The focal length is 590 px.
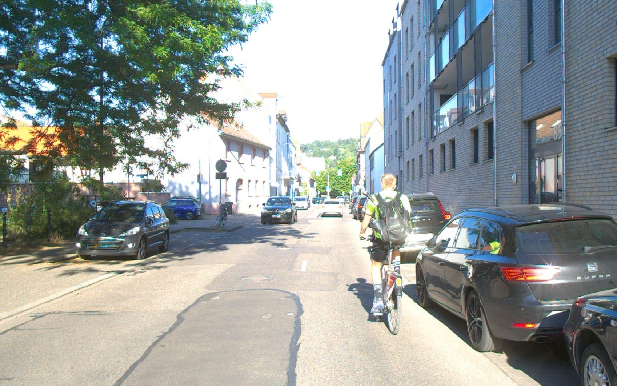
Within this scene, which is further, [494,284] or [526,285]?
[494,284]

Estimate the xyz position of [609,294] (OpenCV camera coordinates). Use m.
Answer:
(2.14, 0.69, 4.10)

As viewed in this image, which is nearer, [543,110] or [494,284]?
[494,284]

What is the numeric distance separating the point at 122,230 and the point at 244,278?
5399mm

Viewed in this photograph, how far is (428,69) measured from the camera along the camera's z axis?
102 ft

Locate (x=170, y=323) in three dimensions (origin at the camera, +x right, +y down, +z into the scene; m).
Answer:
(-1.76, 1.59, 7.54)

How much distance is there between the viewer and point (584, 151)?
1168cm

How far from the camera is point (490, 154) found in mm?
19577

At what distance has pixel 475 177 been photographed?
68.8 feet

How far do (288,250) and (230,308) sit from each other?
30.1 ft

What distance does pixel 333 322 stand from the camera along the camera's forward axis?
7.41 m

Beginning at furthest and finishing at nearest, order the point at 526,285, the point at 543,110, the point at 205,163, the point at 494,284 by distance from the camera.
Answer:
1. the point at 205,163
2. the point at 543,110
3. the point at 494,284
4. the point at 526,285

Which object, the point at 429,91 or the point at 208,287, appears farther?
the point at 429,91

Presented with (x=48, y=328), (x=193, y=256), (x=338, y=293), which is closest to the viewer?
(x=48, y=328)

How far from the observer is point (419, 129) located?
34.7m

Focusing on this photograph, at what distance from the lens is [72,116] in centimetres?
2095

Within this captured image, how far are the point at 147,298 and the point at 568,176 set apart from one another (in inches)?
349

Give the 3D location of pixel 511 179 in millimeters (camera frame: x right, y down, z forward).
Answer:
(5785, -356, 16554)

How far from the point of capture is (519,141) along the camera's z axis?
15.9 m

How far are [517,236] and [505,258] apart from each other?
0.90 ft

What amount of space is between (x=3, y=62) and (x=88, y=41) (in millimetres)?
8713

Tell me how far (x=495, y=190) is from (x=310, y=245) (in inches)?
245

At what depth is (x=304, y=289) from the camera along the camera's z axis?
10.2 meters
